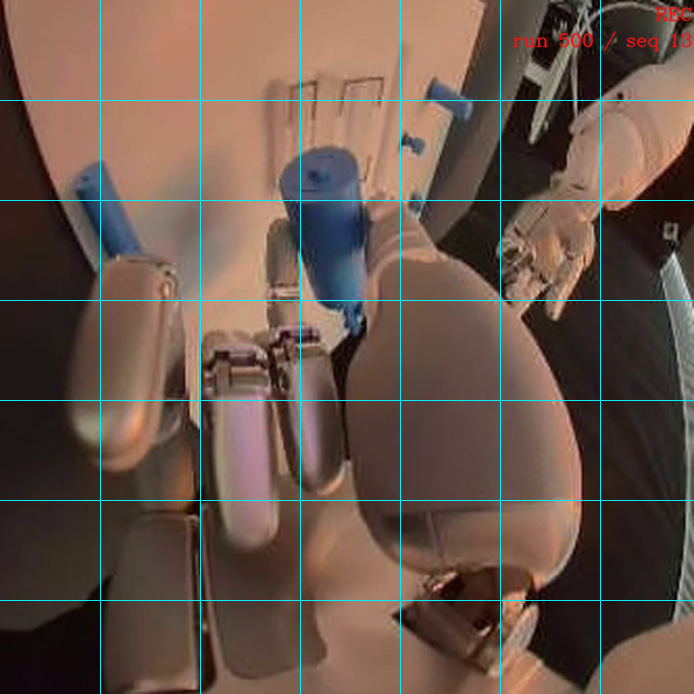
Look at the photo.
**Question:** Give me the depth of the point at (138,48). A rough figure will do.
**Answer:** About 6 cm

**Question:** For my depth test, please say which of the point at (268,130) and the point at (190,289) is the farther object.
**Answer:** The point at (190,289)

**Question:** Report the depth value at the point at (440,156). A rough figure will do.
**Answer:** About 34 cm

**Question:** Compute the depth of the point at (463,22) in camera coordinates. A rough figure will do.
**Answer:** About 19 cm

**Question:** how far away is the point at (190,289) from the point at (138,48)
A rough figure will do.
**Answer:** About 11 cm

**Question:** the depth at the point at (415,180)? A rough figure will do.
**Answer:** About 31 cm

